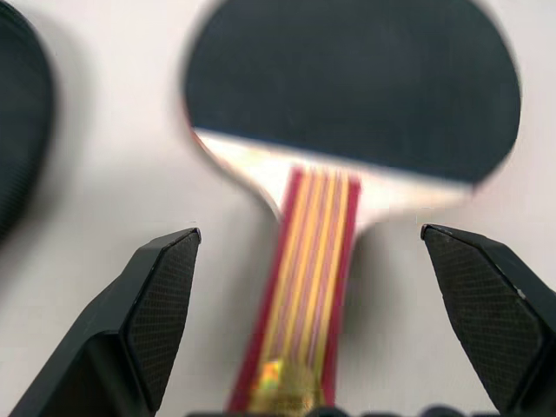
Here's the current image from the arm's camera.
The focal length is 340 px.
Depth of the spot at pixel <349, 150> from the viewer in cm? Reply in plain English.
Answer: Close to 14.6cm.
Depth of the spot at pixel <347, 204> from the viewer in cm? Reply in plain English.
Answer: Close to 12.3cm.
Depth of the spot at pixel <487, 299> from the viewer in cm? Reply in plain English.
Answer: Close to 7.4cm.
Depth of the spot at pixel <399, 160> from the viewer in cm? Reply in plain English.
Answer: Close to 14.5cm.
